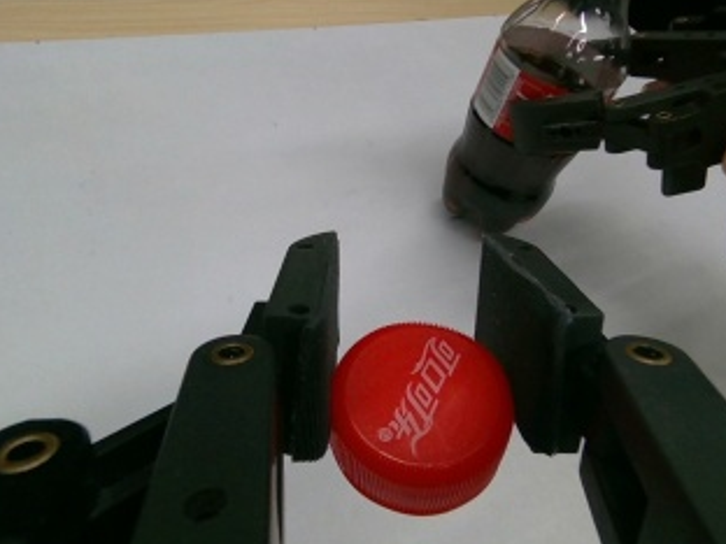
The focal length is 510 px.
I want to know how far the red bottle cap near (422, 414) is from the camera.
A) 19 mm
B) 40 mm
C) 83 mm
C) 83 mm
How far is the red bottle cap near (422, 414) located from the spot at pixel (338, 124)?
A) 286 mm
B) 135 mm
A) 286 mm
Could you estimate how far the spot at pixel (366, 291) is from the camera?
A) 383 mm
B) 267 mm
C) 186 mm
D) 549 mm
B) 267 mm
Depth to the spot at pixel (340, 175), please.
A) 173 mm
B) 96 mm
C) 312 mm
C) 312 mm
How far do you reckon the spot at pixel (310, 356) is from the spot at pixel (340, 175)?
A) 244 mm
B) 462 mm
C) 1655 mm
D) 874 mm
A) 244 mm
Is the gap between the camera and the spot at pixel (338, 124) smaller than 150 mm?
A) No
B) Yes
A) No
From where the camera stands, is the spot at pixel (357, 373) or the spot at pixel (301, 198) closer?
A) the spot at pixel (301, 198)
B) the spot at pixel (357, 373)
B) the spot at pixel (357, 373)
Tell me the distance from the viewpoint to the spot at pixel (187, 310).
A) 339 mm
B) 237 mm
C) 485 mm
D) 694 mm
B) 237 mm
